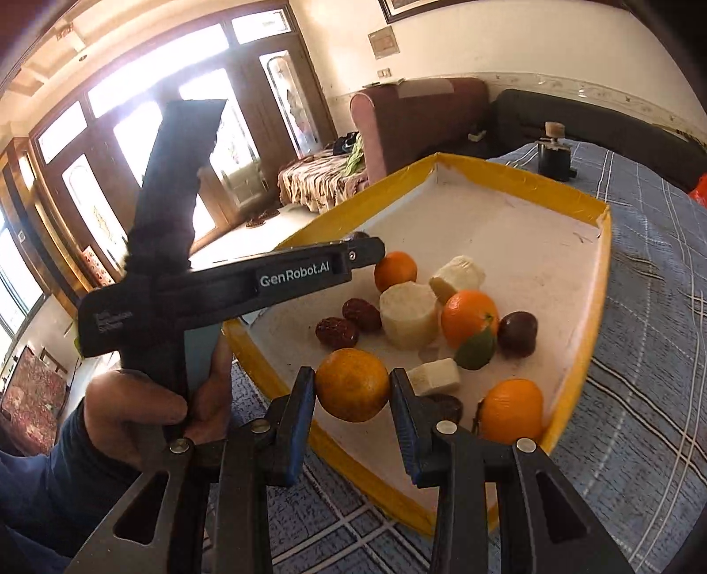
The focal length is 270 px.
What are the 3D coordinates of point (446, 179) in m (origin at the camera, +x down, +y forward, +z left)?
(-0.166, 0.316, -0.128)

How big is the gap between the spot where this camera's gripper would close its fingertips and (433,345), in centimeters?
6.8

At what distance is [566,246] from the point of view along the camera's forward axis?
0.198 metres

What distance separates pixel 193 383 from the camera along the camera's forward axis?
0.386ft

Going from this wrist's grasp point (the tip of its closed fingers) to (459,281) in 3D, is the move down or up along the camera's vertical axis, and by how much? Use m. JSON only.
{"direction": "up", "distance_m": 0.052}

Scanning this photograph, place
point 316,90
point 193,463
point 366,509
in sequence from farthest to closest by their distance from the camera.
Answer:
point 316,90 → point 366,509 → point 193,463

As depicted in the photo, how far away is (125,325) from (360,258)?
13.7 cm

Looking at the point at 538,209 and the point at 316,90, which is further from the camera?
the point at 316,90

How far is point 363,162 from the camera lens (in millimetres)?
1697

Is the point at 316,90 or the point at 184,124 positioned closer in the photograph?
the point at 184,124

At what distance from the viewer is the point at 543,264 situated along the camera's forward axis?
0.630ft

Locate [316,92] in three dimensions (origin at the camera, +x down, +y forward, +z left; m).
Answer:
(-2.532, 2.476, 0.387)

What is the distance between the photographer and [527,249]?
21.0 cm

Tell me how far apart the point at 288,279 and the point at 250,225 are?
2.815 meters

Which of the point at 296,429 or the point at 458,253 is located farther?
the point at 458,253

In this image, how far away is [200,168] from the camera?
0.088 m

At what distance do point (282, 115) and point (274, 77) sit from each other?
51.2 centimetres

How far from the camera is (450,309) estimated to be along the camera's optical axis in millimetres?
150

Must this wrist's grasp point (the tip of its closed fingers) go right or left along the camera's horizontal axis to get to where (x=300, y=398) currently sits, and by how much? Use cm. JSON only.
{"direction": "left", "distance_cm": 1.9}

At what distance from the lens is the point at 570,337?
0.141 metres

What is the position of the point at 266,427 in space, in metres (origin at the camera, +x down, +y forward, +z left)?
(0.040, 0.080, 0.027)

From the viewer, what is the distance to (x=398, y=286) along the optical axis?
172 millimetres

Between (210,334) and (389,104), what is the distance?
4.364 ft

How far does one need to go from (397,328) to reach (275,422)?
9.5 cm

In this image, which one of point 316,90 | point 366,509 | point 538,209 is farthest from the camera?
point 316,90

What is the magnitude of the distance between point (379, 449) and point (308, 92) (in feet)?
11.432

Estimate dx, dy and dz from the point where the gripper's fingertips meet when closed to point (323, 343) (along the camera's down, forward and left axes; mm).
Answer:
(-9, 61, 19)
